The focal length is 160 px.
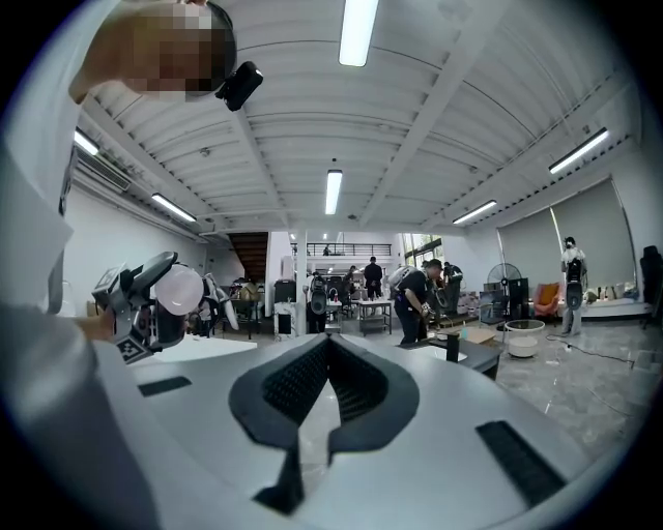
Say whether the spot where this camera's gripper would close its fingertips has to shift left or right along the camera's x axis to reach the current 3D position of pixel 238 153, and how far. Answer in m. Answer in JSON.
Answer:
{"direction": "left", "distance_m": 1.248}

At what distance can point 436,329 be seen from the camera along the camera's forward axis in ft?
10.309

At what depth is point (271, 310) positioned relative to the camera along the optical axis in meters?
3.837

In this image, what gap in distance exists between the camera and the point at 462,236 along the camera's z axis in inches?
170.30

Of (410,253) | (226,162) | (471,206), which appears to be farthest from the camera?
(410,253)

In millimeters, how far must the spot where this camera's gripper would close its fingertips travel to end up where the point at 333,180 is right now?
2188

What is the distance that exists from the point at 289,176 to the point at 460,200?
3431mm

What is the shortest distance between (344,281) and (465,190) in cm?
357.6

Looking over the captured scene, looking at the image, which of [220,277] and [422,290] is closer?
[422,290]

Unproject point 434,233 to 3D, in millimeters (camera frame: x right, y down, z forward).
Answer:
(3138, -801, 4205)

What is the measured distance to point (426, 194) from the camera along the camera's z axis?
2.692 m

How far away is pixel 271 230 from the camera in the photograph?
3.912 meters

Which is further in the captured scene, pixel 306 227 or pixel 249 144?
pixel 306 227

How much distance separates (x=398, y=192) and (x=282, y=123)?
2.277 m

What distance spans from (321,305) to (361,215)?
2.368m

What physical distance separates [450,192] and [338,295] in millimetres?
3547

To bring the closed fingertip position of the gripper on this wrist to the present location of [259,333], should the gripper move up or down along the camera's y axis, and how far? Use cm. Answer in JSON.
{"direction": "down", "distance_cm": 172.2}

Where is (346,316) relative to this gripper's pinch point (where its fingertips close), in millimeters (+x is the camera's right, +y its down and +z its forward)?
(439, 1521, 4087)

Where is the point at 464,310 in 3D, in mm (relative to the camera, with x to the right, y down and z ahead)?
(3842, 1448, 3578)

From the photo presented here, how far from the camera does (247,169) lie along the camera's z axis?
6.694 ft

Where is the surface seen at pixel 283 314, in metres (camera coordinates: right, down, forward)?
(-1.013, 1.157, 3.146)

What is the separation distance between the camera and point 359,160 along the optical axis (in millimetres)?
1996

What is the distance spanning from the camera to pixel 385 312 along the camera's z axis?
3925mm

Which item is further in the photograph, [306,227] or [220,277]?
[220,277]

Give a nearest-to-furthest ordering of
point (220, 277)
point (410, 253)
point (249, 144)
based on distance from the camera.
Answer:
1. point (249, 144)
2. point (220, 277)
3. point (410, 253)

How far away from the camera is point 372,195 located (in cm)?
287.1

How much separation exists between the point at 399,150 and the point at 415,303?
2.001 meters
